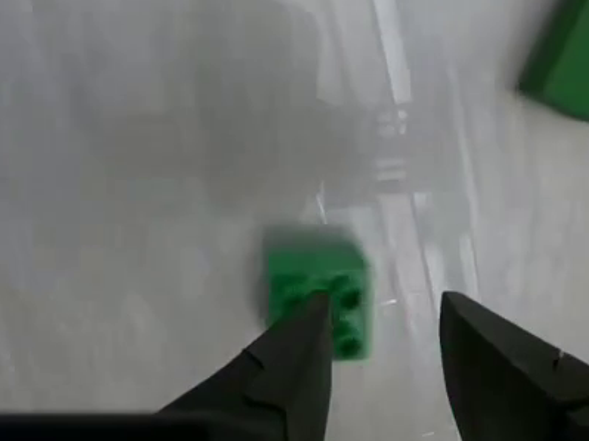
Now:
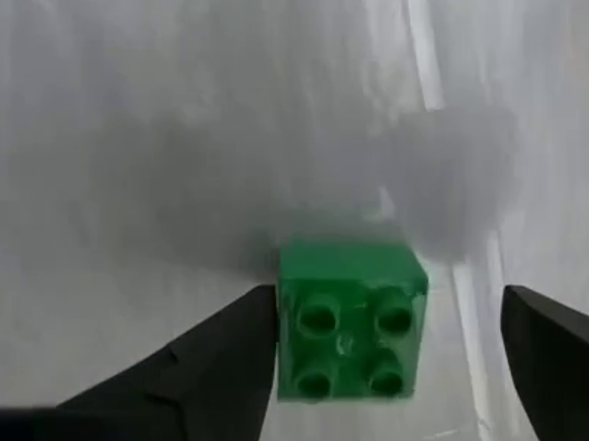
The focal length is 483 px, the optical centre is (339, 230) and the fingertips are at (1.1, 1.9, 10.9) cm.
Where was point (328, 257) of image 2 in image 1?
[299, 252]
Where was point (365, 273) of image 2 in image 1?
[325, 266]
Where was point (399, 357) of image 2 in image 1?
[355, 321]
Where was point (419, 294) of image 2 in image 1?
[367, 278]
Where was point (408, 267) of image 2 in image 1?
[356, 260]
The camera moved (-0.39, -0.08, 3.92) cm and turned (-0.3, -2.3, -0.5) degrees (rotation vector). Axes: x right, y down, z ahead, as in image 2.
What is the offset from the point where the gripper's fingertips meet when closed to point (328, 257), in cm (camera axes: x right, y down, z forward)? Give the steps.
In image 1: (299, 252)
Lens distortion: small
Without the rotation = (299, 252) rotated by (0.3, 2.3, 0.5) degrees = (318, 249)
Shift in x = 318 - 328 = -10 px
Pixels from centre = 318 - 339 = -21 px
Depth = (focal length * move right - pixels from centre * move ahead) / shift = (483 * (-0.39) - (-21) * 3.92) / (-10) = (-188.37 - (-82.32)) / (-10) = -106.05 / (-10) = 10.6 cm
Right of the camera = (x - centre x) * depth / focal length = (328 - 339) * 10.6 / 483 = -0.2 cm
Down from the camera = (y - centre y) * depth / focal length = (257 - 230) * 10.6 / 483 = 0.6 cm
Offset = (right, down, depth) - fingertips = (-0.2, 0.6, 10.6) - (1.1, 1.9, 10.9) = (-1.3, -1.3, -0.3) cm
Is that point where the fingertips would close? maybe
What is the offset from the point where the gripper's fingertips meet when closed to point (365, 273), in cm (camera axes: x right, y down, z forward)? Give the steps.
In image 1: (325, 266)
Lens distortion: small
Without the rotation = (325, 266) rotated by (0.3, 2.3, 0.5) degrees = (344, 263)
Shift in x = 344 - 365 = -21 px
Pixels from centre = 344 - 339 = 5 px
Depth = (focal length * move right - pixels from centre * move ahead) / shift = (483 * (-0.39) - 5 * 3.92) / (-21) = (-188.37 - 19.6) / (-21) = -207.97 / (-21) = 9.9 cm
Right of the camera = (x - centre x) * depth / focal length = (365 - 339) * 9.9 / 483 = 0.5 cm
Down from the camera = (y - centre y) * depth / focal length = (273 - 230) * 9.9 / 483 = 0.9 cm
Offset = (right, down, depth) - fingertips = (0.5, 0.9, 9.9) - (1.1, 1.9, 10.9) = (-0.6, -1.0, -1.0) cm
Is that point where the fingertips would close? maybe
